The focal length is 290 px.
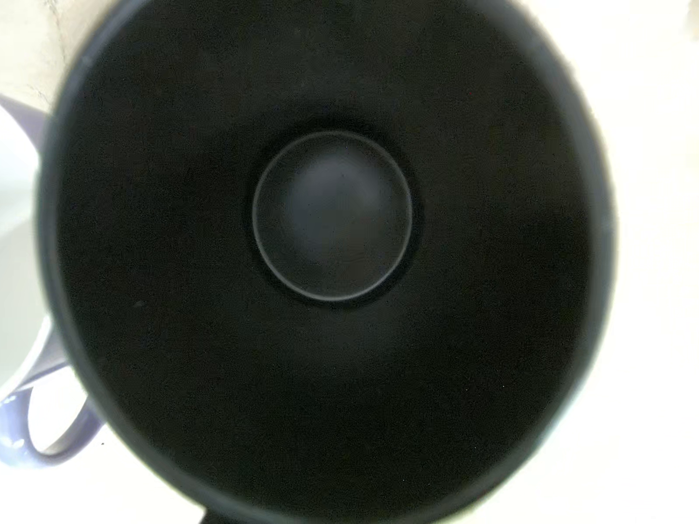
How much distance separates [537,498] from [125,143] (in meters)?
0.23

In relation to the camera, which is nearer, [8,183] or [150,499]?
[8,183]

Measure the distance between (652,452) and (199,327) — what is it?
218mm

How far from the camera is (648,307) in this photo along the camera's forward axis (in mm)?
164

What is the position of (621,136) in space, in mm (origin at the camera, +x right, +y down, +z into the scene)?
(123, -55, 156)

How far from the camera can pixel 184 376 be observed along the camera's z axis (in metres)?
0.07

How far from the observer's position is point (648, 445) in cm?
17.0

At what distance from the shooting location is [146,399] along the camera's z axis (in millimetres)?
61

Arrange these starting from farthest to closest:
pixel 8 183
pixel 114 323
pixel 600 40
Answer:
pixel 600 40, pixel 8 183, pixel 114 323

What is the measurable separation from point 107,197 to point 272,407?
0.07 m

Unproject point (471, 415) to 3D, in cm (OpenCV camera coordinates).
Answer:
(2.5, 3.1, 6.9)

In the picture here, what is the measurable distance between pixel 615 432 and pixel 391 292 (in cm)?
13.8

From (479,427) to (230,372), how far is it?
65mm

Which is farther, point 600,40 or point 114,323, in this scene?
point 600,40

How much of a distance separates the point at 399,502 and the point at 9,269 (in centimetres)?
17.4

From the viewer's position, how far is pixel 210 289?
0.10 meters

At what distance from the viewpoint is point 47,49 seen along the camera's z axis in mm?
135

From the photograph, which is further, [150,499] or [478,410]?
[150,499]

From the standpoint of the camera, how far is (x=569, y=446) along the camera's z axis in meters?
0.17

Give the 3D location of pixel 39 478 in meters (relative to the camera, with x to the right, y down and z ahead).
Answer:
(-0.190, 0.125, 0.156)

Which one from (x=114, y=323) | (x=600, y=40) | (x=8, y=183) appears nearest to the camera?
(x=114, y=323)

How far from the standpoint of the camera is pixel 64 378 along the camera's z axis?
0.15 metres

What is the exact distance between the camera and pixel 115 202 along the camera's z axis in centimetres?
6.3
